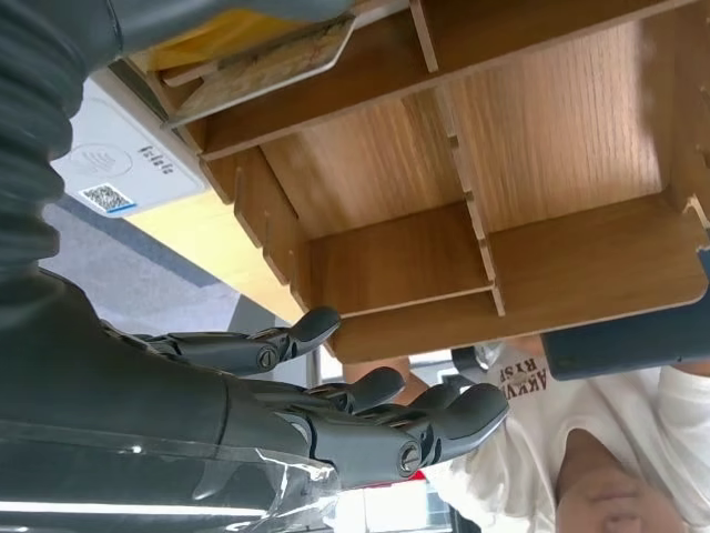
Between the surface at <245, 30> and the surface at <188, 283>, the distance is 1892 millimetres.
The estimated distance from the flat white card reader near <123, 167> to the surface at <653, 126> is 290 millimetres.
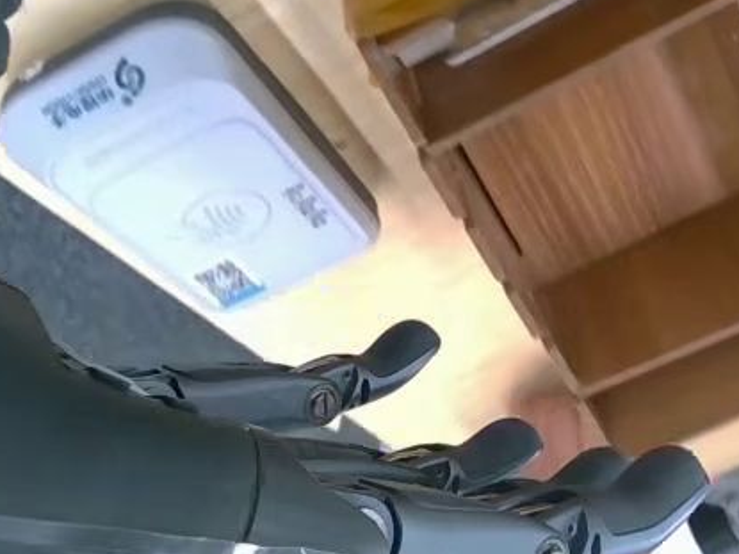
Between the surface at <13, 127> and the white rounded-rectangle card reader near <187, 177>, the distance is 58 millimetres.
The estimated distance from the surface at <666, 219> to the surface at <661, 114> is 44 millimetres.
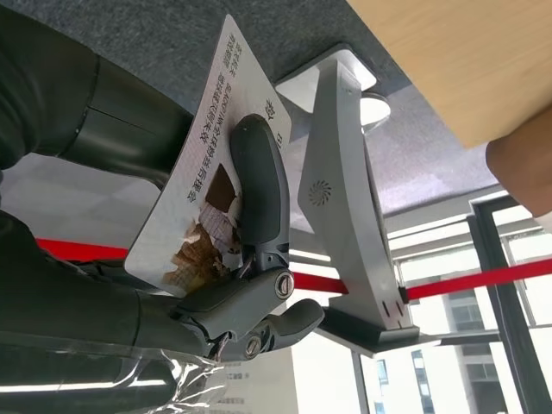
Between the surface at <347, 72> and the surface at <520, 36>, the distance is 1113 millimetres.
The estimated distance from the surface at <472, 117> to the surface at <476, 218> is 3038 millimetres.
